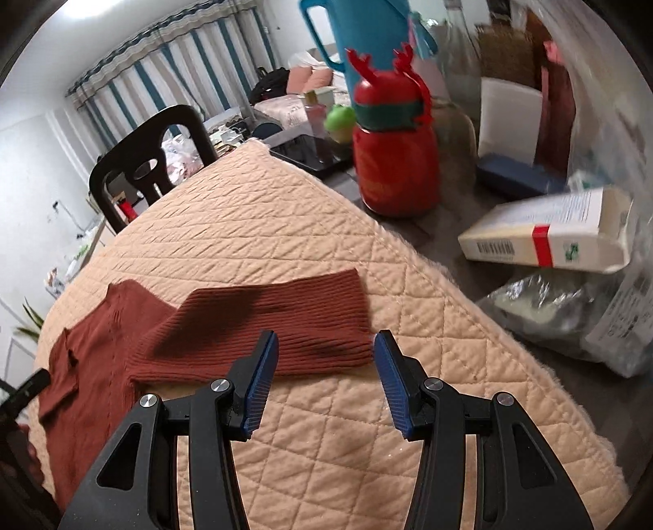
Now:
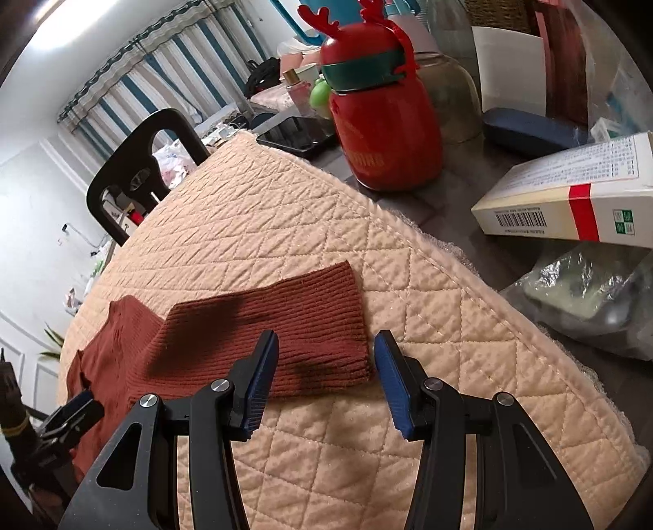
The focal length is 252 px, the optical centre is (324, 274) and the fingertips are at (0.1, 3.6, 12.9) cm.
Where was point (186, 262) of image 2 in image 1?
[196, 255]
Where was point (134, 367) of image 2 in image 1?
[136, 348]
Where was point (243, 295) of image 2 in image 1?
[261, 288]
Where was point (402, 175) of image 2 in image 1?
[404, 205]
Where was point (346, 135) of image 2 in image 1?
[363, 165]
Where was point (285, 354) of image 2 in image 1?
[299, 338]
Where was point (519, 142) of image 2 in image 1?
[504, 185]
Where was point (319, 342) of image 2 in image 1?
[330, 330]
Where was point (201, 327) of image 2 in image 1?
[218, 313]
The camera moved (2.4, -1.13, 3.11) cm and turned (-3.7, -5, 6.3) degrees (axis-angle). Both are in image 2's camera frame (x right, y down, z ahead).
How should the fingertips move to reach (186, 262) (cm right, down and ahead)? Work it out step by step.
Match in image 1: (196, 255)
Lens distortion: too large to triangulate
Depth ≈ 25.2 cm
Right of the camera ≈ -15.4 cm
Down from the camera ≈ -1.3 cm
From the fingertips = (right, down, depth) - fingertips = (-15.4, -1.3, 25.2) - (0.1, 3.6, 12.9) = (-15.5, -4.9, 12.3) cm
Between the fingers? no
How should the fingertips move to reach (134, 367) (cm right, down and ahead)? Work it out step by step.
Match in image 1: (136, 348)
Lens distortion: too large to triangulate
Depth ≈ 18.0 cm
Right of the camera ≈ -18.5 cm
Down from the camera ≈ 9.1 cm
From the fingertips = (right, down, depth) - fingertips = (-18.5, 9.1, 18.0) - (0.1, 3.6, 12.9) = (-18.6, 5.5, 5.1) cm
Between the fingers? no
